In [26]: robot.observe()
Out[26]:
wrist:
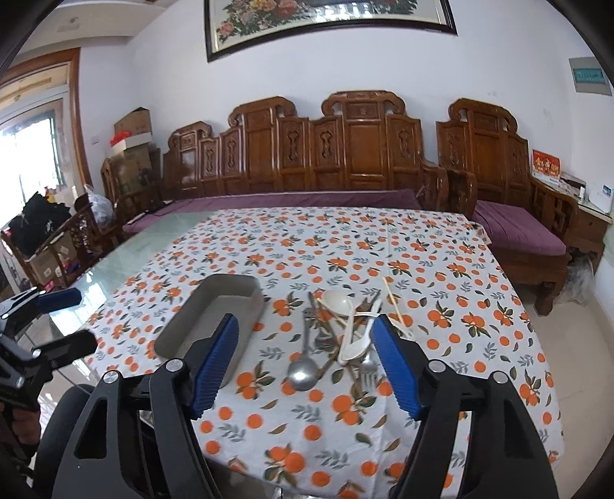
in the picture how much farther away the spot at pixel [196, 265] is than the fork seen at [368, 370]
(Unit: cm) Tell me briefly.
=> The spot at pixel [196, 265] is farther by 29.3 centimeters.
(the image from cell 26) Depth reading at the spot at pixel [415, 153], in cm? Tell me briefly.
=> 119.9 centimeters from the camera.
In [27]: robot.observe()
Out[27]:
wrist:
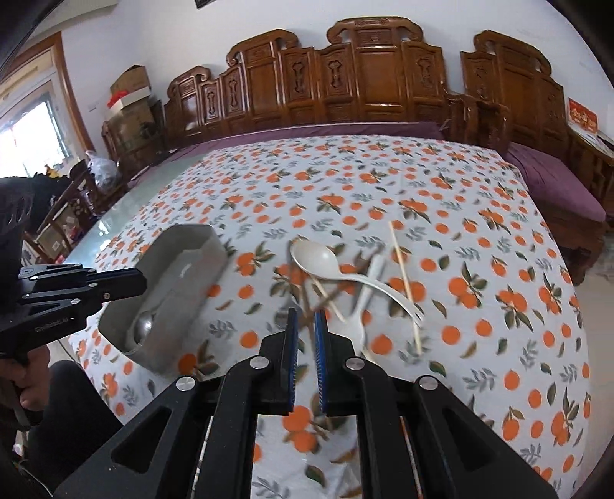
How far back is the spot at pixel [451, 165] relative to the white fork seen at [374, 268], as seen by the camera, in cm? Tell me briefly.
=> 15.6 centimeters behind.
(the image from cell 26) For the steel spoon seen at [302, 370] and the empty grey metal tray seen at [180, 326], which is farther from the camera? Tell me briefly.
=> The empty grey metal tray is further away.
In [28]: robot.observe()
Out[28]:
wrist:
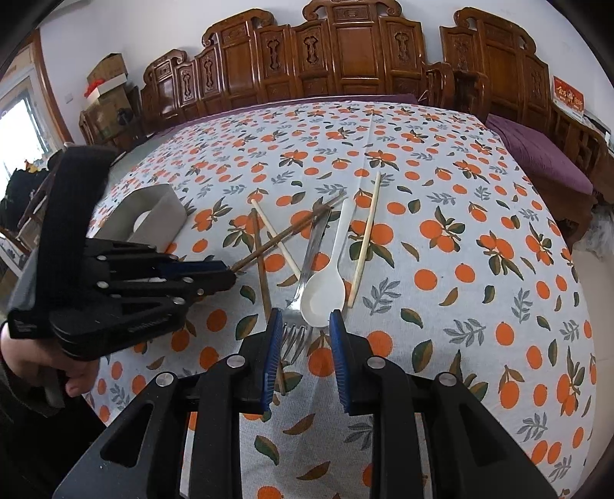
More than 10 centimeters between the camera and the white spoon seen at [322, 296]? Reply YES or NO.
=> YES
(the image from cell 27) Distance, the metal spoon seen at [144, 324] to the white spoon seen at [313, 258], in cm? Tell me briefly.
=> I get 25.6 centimeters.
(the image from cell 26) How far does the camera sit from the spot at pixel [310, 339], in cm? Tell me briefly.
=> About 35.2 centimeters from the camera.
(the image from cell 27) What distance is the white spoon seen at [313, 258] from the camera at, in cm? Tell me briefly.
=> About 29.0 centimeters.
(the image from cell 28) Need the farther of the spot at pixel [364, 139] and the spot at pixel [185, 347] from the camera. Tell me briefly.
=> The spot at pixel [364, 139] is deeper.
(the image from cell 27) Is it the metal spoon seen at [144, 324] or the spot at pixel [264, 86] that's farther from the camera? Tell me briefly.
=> It would be the spot at pixel [264, 86].
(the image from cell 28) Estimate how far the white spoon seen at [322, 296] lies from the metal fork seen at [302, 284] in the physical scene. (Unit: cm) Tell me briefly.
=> Around 2.3 centimeters, point to point.
